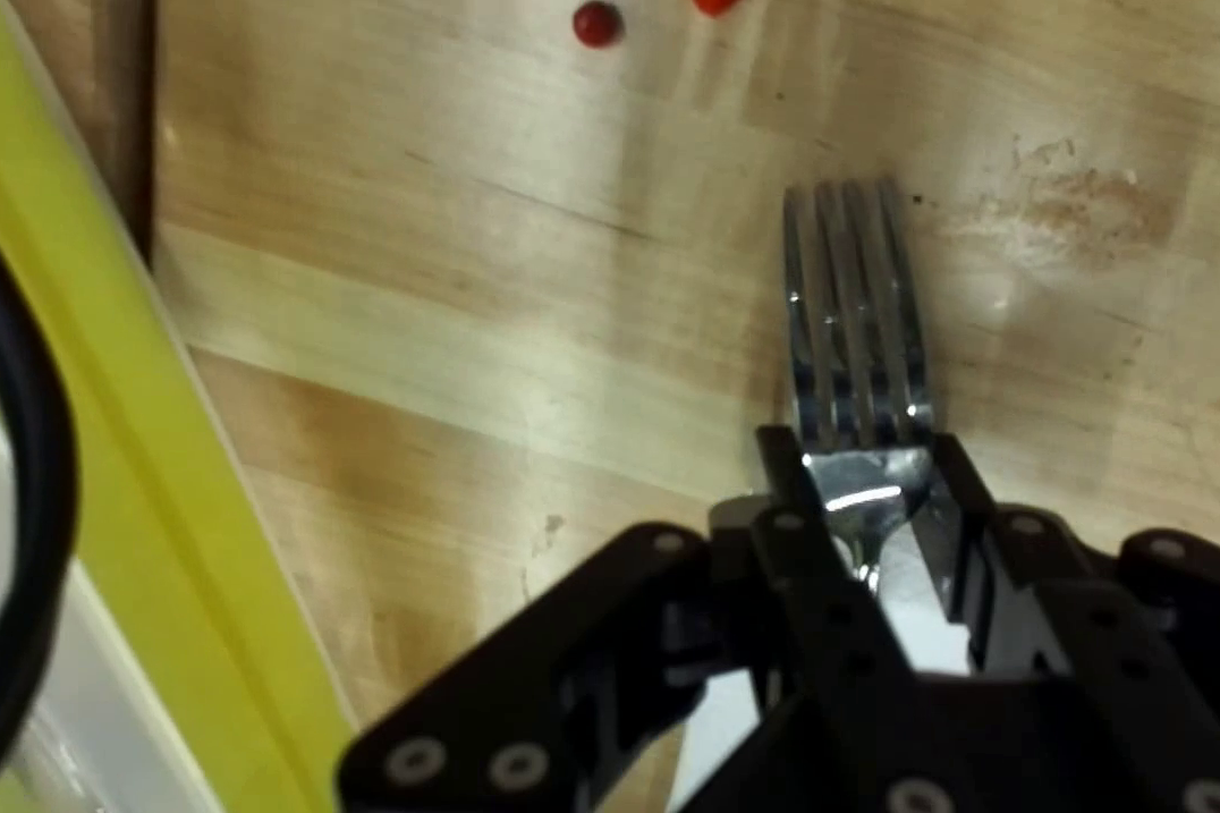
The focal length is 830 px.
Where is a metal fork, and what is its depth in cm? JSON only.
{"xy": [856, 349], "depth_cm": 16.0}
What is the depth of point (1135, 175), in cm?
15.4
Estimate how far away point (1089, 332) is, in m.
0.166
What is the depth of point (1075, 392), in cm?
17.1
